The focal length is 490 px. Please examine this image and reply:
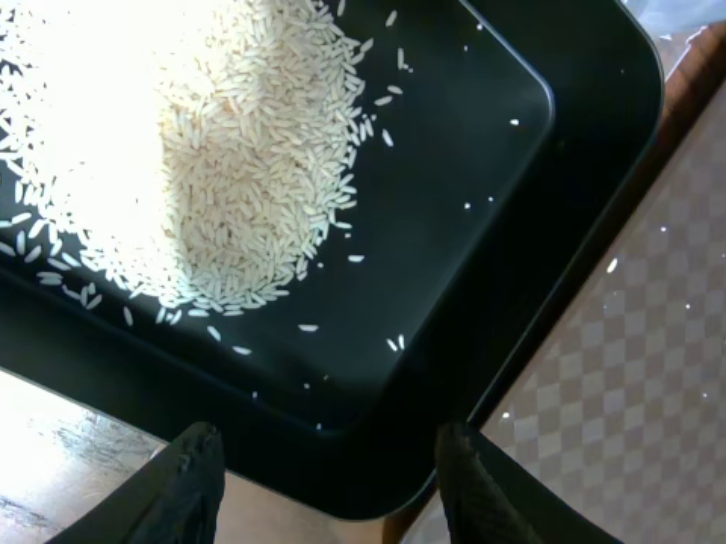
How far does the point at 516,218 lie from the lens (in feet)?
0.658

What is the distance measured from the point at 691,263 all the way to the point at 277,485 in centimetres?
22.2

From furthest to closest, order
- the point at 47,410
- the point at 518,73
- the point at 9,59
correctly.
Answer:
1. the point at 518,73
2. the point at 47,410
3. the point at 9,59

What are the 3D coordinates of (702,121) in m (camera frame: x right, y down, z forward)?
(0.154, -0.068, 0.234)

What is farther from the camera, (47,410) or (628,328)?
(628,328)

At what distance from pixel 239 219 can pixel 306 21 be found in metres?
0.071

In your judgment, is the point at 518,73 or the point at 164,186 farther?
the point at 518,73

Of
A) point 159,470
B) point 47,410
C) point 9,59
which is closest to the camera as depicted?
point 159,470

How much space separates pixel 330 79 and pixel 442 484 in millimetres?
135

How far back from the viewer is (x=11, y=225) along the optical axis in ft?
0.472

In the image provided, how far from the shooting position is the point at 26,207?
14.4 centimetres

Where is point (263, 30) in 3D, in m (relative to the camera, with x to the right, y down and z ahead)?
(-0.033, -0.080, 0.160)

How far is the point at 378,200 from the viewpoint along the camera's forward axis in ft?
0.612

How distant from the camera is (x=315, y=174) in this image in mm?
175

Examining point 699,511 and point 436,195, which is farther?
point 699,511

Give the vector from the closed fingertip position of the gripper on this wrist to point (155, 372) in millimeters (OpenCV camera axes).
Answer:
(-62, 0, 66)

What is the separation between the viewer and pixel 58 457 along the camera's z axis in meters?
0.164

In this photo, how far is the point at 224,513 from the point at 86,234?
0.394ft

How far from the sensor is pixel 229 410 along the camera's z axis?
172 mm

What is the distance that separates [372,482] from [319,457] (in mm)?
23

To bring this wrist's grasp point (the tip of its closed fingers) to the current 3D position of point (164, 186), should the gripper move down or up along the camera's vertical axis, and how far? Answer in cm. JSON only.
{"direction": "up", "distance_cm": 6.2}

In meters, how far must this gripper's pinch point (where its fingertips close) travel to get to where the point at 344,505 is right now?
0.081

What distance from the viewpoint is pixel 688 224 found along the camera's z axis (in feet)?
0.798

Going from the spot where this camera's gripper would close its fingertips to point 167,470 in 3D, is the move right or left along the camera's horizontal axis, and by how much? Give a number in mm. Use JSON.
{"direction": "left", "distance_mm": 20}

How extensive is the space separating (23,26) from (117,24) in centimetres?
2.6

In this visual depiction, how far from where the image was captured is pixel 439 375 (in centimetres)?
19.0

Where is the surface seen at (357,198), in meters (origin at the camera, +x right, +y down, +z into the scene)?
(-0.002, -0.027, 0.183)
